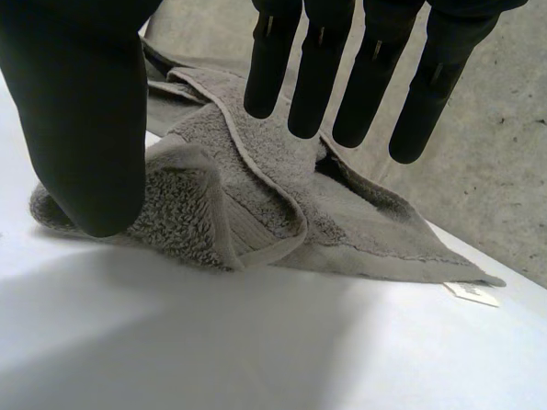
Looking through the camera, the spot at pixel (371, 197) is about 34.8 cm away.
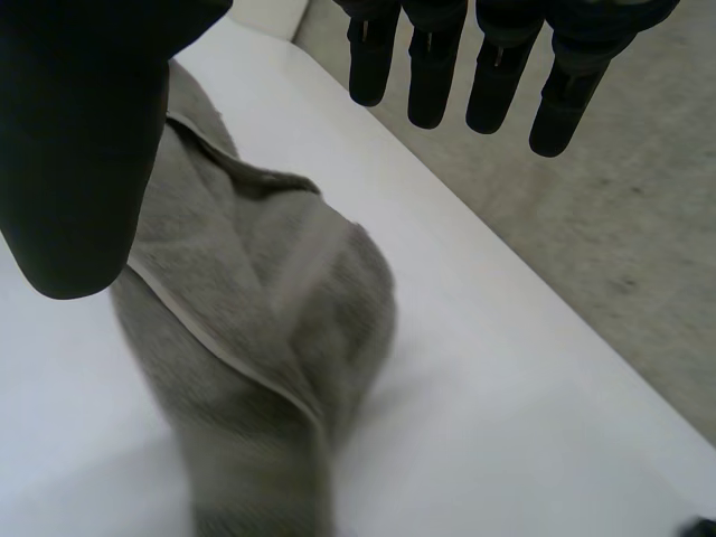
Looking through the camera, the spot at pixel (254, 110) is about 55.6 cm away.
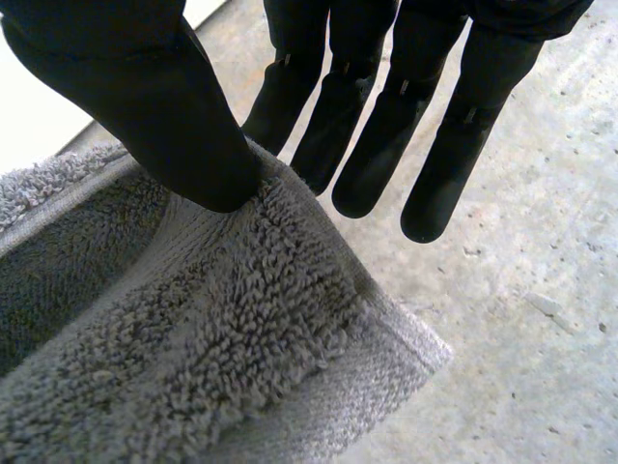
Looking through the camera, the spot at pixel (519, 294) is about 55.1 cm away.
